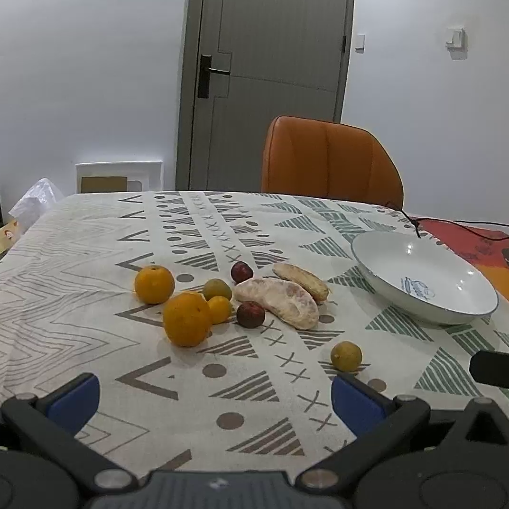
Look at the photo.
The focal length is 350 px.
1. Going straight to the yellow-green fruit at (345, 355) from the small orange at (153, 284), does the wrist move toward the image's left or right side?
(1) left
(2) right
2
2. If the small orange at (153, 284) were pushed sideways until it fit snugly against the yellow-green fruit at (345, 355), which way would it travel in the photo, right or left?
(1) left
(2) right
2
